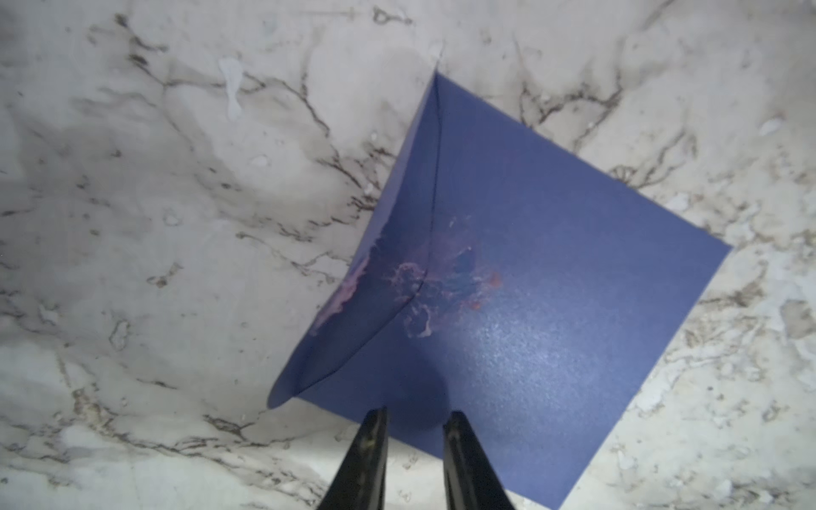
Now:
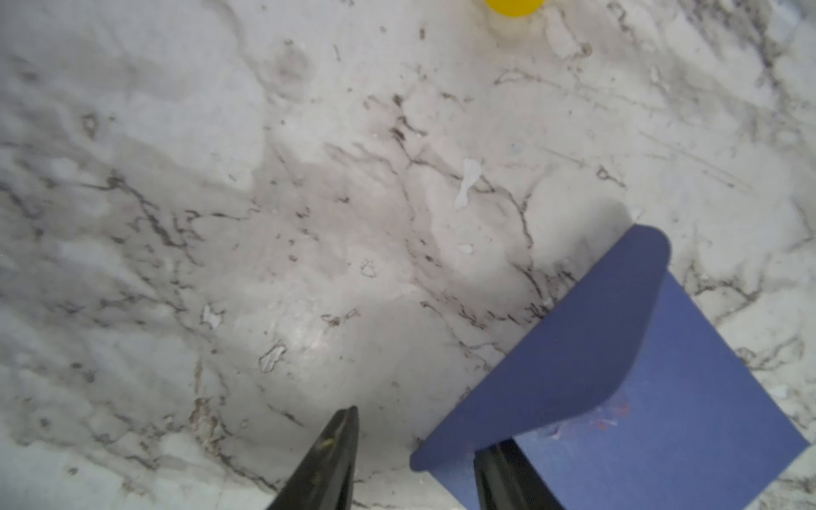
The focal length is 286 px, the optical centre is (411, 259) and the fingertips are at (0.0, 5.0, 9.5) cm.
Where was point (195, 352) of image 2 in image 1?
[51, 351]
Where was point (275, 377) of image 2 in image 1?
[131, 352]
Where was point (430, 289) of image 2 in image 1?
[240, 217]
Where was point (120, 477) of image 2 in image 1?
[43, 475]
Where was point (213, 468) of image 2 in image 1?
[115, 448]
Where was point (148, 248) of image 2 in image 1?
out of view
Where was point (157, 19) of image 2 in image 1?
out of view
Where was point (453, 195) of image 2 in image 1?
[224, 107]
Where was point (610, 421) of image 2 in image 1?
[485, 298]
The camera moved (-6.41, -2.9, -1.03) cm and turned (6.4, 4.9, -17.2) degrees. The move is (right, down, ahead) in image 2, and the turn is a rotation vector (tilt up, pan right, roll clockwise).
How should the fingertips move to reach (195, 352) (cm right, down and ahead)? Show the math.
Same point in image 1: (51, 351)
Lens distortion: small
Without the rotation = (51, 351) rotated by (-6.4, -4.9, 17.2) degrees = (-49, 267)
Parallax in x = -49 - 195 = -244 px
Pixels from centre = -49 - 411 = -460 px
Depth = (focal length · move right - pixels from centre · move ahead) / parallax = (286 · (-6.41) - (-460) · (-1.03)) / (-244) = (-1833.26 - 473.8) / (-244) = -2307.06 / (-244) = 9.5 cm
Right of the camera ≈ -7.2 cm
Down from the camera ≈ 2.9 cm
Offset = (right, down, depth) - fingertips = (-7.2, 2.9, 9.5) - (0.0, 5.0, 9.5) = (-7.2, -2.1, 0.0) cm
Between the fingers? no
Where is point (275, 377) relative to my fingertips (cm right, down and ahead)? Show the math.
Same point in image 1: (131, 352)
Lens distortion: small
Without the rotation = (131, 352) rotated by (-6.4, -4.9, 17.2) degrees = (47, 295)
Parallax in x = 47 - 275 = -228 px
Pixels from centre = 47 - 411 = -364 px
Depth = (focal length · move right - pixels from centre · move ahead) / parallax = (286 · (-6.41) - (-364) · (-1.03)) / (-228) = (-1833.26 - 374.92) / (-228) = -2208.18 / (-228) = 9.7 cm
Right of the camera ≈ -4.6 cm
Down from the camera ≈ 3.7 cm
Offset = (right, down, depth) - fingertips = (-4.6, 3.7, 9.7) - (0.0, 5.0, 9.5) = (-4.6, -1.3, 0.2) cm
Between the fingers? maybe
